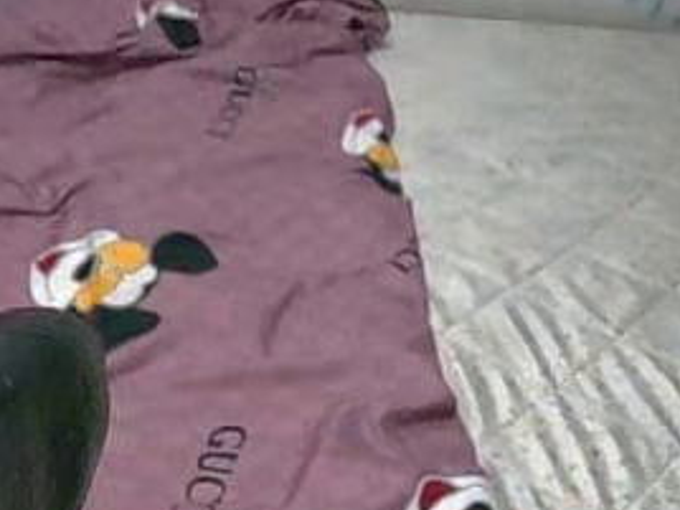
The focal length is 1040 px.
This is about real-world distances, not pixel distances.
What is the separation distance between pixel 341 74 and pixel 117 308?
17.76 inches

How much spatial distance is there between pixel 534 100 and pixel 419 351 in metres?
0.539

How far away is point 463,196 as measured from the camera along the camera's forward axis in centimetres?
92.7

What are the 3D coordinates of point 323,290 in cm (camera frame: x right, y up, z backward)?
(-1.2, -2.6, -73.9)

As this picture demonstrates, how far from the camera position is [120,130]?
0.906m

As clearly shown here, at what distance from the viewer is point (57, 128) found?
899 millimetres

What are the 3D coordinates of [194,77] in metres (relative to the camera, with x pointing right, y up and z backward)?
(-0.140, 0.169, -0.998)

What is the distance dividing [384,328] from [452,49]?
62.6 cm

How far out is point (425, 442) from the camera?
2.004 feet

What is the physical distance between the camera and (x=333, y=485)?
0.567m

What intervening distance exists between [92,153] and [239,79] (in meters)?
0.197

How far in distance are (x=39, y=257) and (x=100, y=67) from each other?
29.8 cm

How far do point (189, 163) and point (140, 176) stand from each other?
45mm

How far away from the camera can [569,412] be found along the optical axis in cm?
67.9

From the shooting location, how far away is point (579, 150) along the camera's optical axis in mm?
1042

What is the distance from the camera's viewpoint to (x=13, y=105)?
0.914m

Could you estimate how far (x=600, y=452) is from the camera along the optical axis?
64.9 cm

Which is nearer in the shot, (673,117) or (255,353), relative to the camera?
(255,353)

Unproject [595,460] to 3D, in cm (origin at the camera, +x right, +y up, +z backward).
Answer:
(16.1, -13.0, -64.1)
